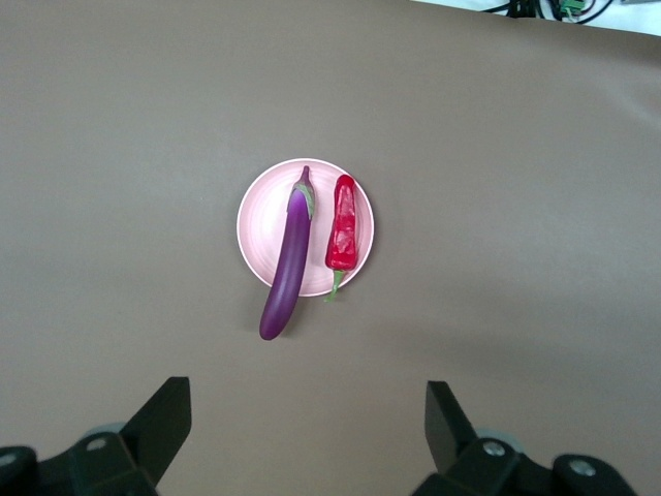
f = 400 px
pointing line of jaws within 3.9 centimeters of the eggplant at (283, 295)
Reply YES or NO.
NO.

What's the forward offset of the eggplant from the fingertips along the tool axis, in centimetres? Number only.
37.1

